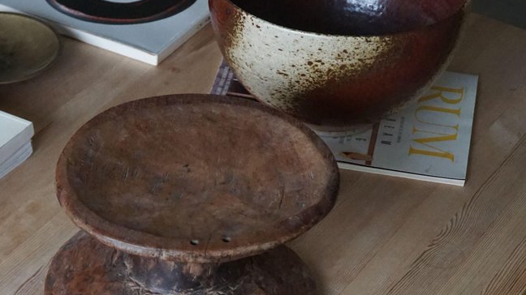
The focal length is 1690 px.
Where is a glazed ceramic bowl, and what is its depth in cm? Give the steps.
Location: (335, 15)
Endpoints: (210, 7), (460, 25)
Apparent size = √((460 - 210)² + (25 - 7)²) = 251 px
Real size ≈ 31.4 cm
Distance from the camera = focal length × real size / apparent size = 1690 × 31.4 / 251 = 211.4 cm
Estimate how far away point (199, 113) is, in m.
1.869
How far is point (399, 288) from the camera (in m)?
1.922
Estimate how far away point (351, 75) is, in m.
1.965
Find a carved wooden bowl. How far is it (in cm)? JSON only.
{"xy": [188, 234], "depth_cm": 172.1}
